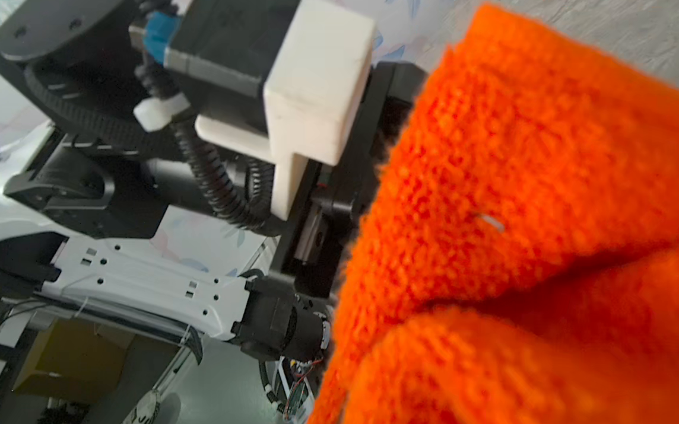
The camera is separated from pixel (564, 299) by 0.059 metres.
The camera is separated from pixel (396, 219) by 0.064 metres.
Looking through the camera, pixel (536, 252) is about 0.059 metres away.
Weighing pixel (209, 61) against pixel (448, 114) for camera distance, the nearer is pixel (448, 114).
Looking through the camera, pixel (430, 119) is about 0.060 metres away.
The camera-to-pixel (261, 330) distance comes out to 0.532 metres.
